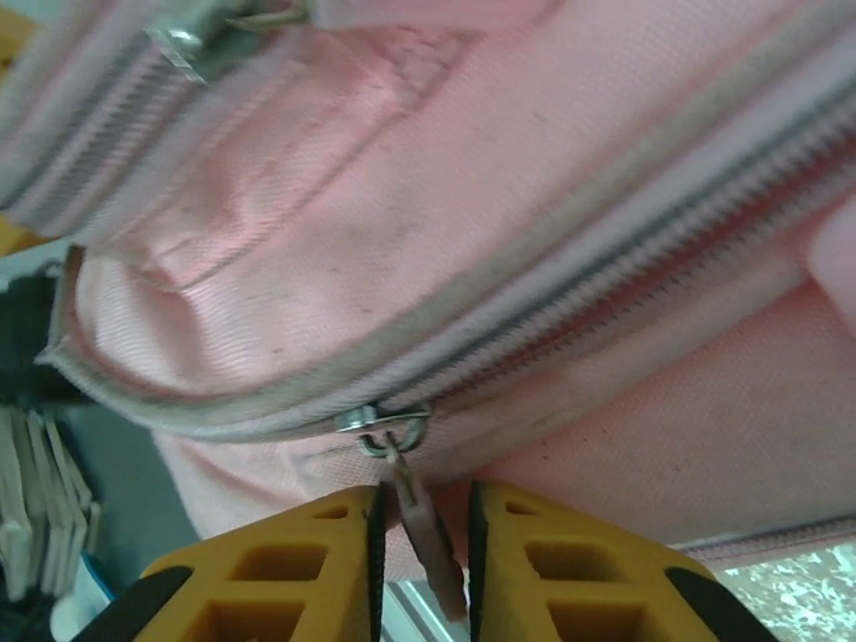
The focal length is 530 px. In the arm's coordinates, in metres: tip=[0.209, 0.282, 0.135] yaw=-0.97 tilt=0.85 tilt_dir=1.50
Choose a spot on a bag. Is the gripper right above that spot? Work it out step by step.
Bag: at (313, 157)
Spot straight below the gripper: (437, 504)
Error right in the image ~ -0.008 m
Error up in the image ~ 0.060 m
Image right, in the arm's axes = (cos(yaw), sin(yaw)) = (cos(-0.97), sin(-0.97)) = (0.565, -0.825)
Image up, in the arm's axes = (-sin(yaw), cos(yaw)) = (0.825, 0.565)
Move = error right * image right + error up * image up = -0.008 * (0.565, -0.825) + 0.060 * (0.825, 0.565) = (0.045, 0.040) m
Goal = tip + move = (0.209, 0.282) + (0.045, 0.040) = (0.254, 0.322) m
Length of the move = sqrt(0.045**2 + 0.040**2) = 0.060 m
Lined up (within 0.02 m)? 0.060 >= 0.02, so no
